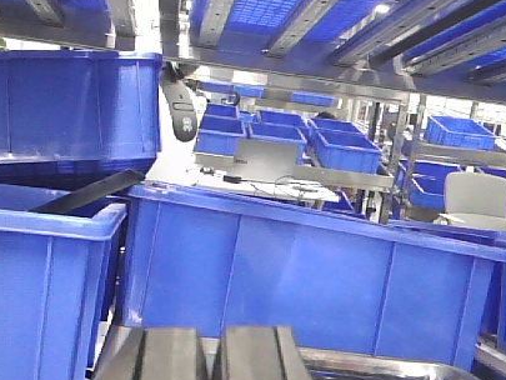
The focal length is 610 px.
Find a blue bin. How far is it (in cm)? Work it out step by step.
Position in the image: (61, 110)
Edge pixels: (44, 172), (46, 51)
Apparent size = √((46 - 44)² + (172 - 51)²) = 121 px
Real size ≈ 19.2 cm
Distance from the camera = focal length × real size / apparent size = 610 × 19.2 / 121 = 96.8 cm
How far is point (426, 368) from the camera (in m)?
0.740
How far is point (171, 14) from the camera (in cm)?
118.3
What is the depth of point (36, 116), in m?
0.961
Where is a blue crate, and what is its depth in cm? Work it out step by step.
Position in the image: (342, 279)
Edge pixels: (127, 252), (485, 300)
Apparent size = √((485 - 127)² + (300 - 252)²) = 361 px
Real size ≈ 44.8 cm
Distance from the camera = focal length × real size / apparent size = 610 × 44.8 / 361 = 75.7 cm
